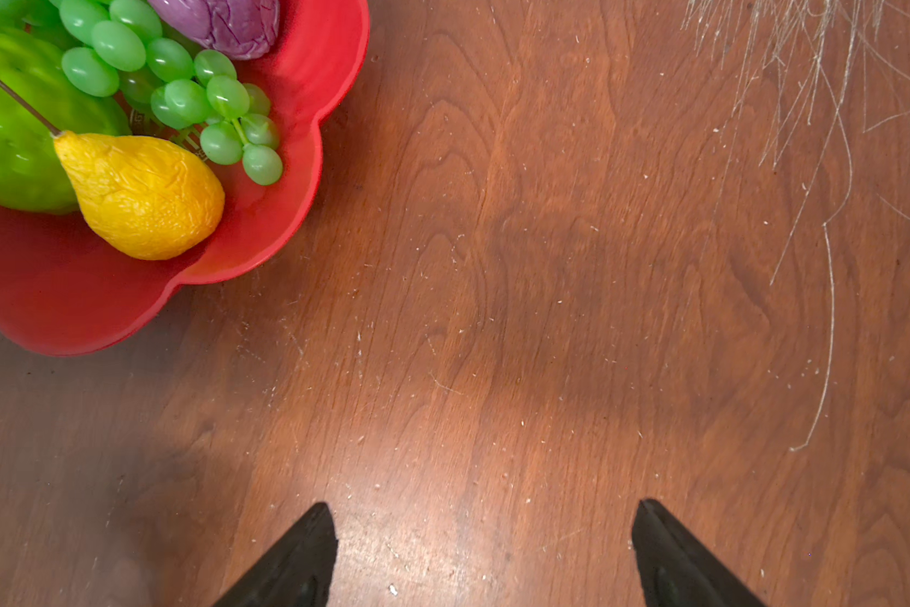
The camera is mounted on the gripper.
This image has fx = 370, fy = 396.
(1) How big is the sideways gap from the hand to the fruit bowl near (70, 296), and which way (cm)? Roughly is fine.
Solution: Left 19 cm
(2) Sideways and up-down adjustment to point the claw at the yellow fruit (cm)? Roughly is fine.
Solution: Left 15 cm and up 6 cm
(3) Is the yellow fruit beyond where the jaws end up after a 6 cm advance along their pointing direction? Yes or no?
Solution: Yes
